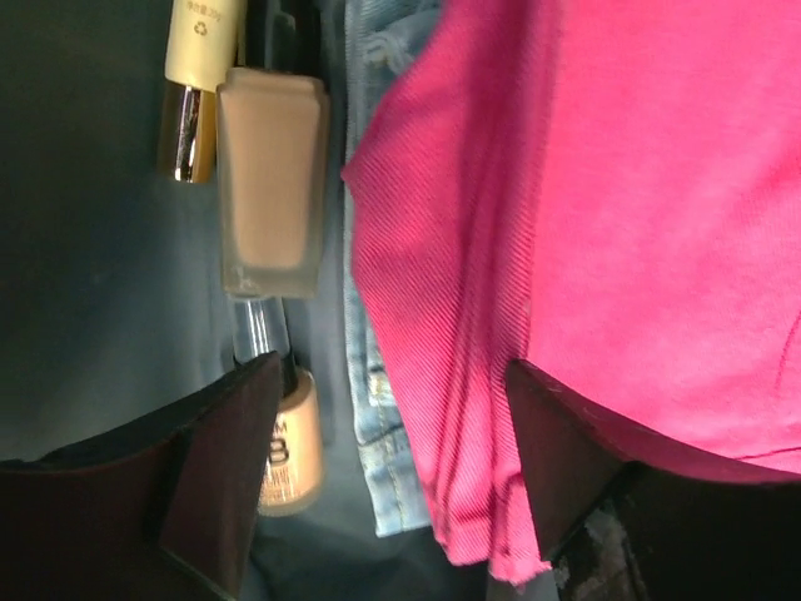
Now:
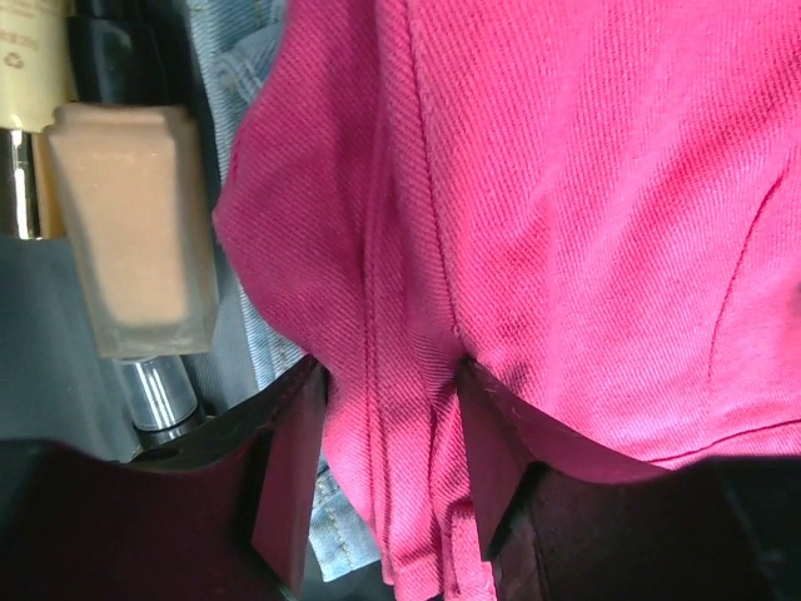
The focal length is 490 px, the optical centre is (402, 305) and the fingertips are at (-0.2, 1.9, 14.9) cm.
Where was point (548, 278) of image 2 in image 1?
[633, 264]
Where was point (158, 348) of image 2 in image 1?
[272, 289]
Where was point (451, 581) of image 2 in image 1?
[501, 544]
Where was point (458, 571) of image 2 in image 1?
[510, 534]
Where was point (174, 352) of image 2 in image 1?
[284, 295]
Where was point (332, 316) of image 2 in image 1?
[423, 269]
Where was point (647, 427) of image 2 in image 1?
[710, 425]
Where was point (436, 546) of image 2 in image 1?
[490, 512]
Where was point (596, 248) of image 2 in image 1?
[681, 241]
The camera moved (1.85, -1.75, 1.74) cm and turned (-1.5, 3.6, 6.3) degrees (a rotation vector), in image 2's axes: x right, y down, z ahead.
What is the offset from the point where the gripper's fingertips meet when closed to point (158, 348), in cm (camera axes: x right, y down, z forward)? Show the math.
In image 1: (272, 289)
Lens distortion: small
Corrected for the turn = (272, 289) rotated by (1.5, -3.6, -6.3) degrees = (237, 292)
Disparity in x = 237 − 158 = 79 px
Pixels from centre = 237 − 402 = -165 px
Depth = (focal length × move right − pixels from centre × move ahead) / disparity = (490 × 1.85 − (-165) × 1.74) / 79 = (906.5 − (-287.1)) / 79 = 1193.6 / 79 = 15.1 cm
Right of the camera = (x − centre x) × depth / focal length = (158 − 402) × 15.1 / 490 = -7.5 cm
Down from the camera = (y − centre y) × depth / focal length = (348 − 305) × 15.1 / 490 = 1.3 cm
From the fingertips = (right, down, depth) − fingertips = (-7.5, 1.3, 15.1) − (-0.2, 1.9, 14.9) = (-7.3, -0.6, 0.2) cm
Between the fingers? no
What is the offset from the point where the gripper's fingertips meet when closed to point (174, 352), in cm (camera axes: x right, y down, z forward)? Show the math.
In image 1: (284, 295)
Lens distortion: small
Corrected for the turn = (284, 295) rotated by (1.5, -3.6, -6.3) degrees = (250, 297)
Disparity in x = 250 − 174 = 76 px
Pixels from centre = 250 − 402 = -152 px
Depth = (focal length × move right − pixels from centre × move ahead) / disparity = (490 × 1.85 − (-152) × 1.74) / 76 = (906.5 − (-264.48)) / 76 = 1170.98 / 76 = 15.4 cm
Right of the camera = (x − centre x) × depth / focal length = (174 − 402) × 15.4 / 490 = -7.2 cm
Down from the camera = (y − centre y) × depth / focal length = (352 − 305) × 15.4 / 490 = 1.5 cm
From the fingertips = (right, down, depth) − fingertips = (-7.2, 1.5, 15.4) − (-0.2, 1.9, 14.9) = (-7.0, -0.4, 0.5) cm
Between the fingers? no
